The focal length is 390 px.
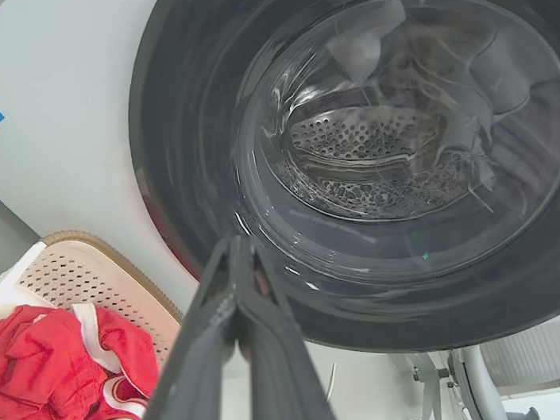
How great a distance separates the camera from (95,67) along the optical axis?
1.122ft

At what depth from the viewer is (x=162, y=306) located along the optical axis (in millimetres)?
474

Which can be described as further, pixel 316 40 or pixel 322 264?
pixel 322 264

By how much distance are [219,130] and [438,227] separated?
262mm

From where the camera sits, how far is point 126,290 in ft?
1.484

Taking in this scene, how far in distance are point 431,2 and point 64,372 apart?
19.35 inches

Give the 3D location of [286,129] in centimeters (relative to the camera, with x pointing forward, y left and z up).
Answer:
(39.7, -0.6, 8.0)

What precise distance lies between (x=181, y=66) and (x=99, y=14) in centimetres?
8.7

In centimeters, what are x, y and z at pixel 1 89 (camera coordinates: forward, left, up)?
(36.1, 27.7, 12.2)

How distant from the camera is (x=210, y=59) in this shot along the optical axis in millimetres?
315

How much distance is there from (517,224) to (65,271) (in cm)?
48.5

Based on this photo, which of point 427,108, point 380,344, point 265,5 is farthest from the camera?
point 380,344

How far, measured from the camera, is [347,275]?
1.580 ft

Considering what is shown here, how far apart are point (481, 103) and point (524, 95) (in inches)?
1.27

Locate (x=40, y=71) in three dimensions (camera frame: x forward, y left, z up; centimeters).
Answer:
(34.9, 22.6, 13.3)

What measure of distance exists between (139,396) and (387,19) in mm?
496

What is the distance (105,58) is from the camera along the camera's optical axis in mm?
338

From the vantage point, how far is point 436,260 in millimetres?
462

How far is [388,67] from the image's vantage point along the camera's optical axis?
1.142 feet

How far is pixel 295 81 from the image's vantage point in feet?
1.157

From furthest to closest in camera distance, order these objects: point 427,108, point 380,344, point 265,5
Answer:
point 380,344
point 427,108
point 265,5

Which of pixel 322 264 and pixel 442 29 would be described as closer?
pixel 442 29
